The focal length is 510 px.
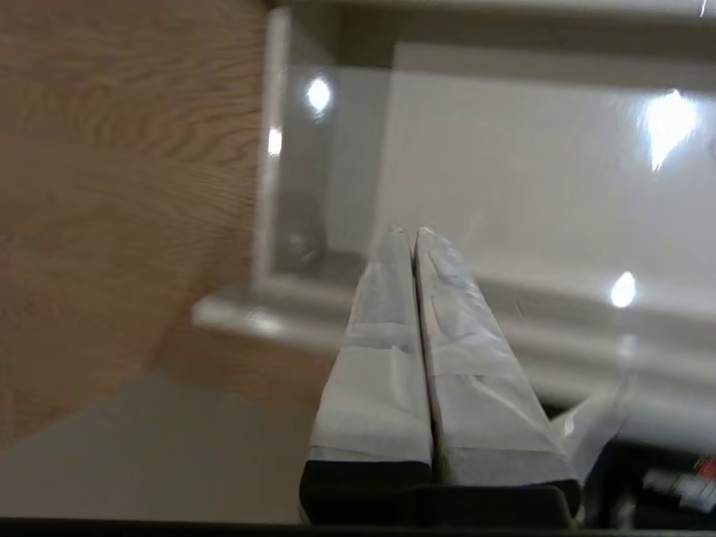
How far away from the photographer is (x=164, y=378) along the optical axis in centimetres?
120.9

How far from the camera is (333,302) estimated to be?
0.448 m

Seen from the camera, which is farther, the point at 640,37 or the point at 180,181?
the point at 180,181

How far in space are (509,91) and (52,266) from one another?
1.168 m

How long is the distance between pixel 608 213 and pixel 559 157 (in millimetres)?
79

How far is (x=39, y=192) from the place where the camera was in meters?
1.228

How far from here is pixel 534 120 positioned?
541 mm

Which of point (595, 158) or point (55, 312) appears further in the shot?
point (55, 312)

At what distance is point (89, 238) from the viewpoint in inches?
47.54

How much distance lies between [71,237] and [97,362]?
0.311 m

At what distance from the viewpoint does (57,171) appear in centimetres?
120.6

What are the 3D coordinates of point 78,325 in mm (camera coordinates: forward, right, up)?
(1253, -689, -140)

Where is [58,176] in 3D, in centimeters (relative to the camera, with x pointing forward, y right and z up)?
(120.7, -70.8, 21.8)

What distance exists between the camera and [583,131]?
1.737ft

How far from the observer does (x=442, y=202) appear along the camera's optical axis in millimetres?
579

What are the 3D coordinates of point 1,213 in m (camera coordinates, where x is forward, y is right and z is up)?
(1.267, -0.885, 0.136)

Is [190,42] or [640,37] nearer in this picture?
[640,37]

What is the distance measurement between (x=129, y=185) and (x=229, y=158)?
0.261 meters

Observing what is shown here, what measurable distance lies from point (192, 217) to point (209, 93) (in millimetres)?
266

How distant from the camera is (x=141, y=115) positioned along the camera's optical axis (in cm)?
112.6

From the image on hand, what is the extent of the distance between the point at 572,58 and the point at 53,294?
125.7cm
